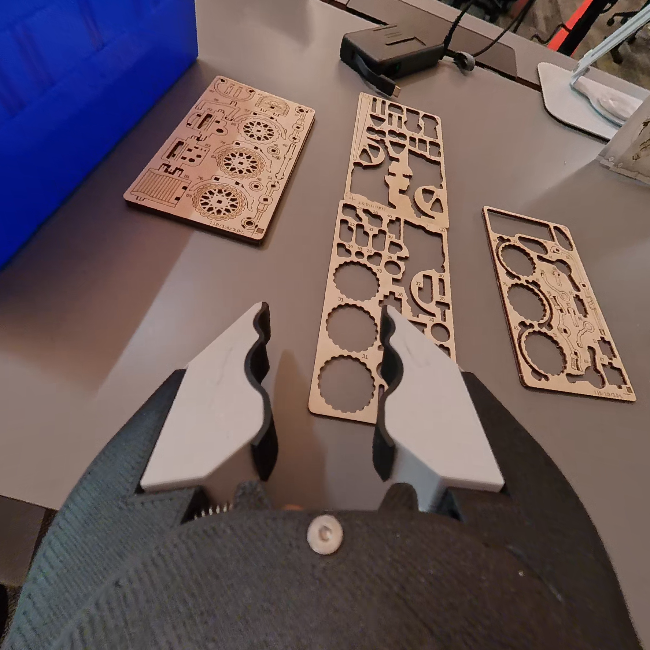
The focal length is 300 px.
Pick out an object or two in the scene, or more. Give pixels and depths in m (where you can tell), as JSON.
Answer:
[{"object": "punched-out wooden sheet", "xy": [380, 302]}, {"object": "blue bin", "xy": [66, 107], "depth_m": 0.168}, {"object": "full sheet", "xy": [222, 159], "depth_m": 0.225}]

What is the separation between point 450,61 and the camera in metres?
0.40

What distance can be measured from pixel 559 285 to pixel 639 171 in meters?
0.24

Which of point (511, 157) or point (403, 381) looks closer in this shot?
point (403, 381)

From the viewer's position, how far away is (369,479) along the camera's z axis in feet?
0.49

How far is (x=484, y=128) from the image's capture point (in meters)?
0.34

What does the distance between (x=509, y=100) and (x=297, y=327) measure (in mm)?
431

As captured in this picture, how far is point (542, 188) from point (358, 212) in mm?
218

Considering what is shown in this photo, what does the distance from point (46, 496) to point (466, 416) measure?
0.546ft

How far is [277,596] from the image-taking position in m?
0.04

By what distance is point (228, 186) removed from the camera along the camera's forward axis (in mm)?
214

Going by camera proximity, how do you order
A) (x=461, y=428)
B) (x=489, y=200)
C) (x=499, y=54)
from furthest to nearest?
(x=499, y=54), (x=489, y=200), (x=461, y=428)

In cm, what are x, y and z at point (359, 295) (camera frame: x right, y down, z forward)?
(2.4, -1.9, 19.9)

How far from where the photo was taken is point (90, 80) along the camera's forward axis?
0.584 ft

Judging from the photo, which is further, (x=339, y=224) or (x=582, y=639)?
(x=339, y=224)

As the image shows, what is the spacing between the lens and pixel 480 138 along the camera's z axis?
325 millimetres

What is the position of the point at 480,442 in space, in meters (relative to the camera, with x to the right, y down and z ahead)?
(0.037, 0.028, 0.069)

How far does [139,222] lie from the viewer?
0.631ft
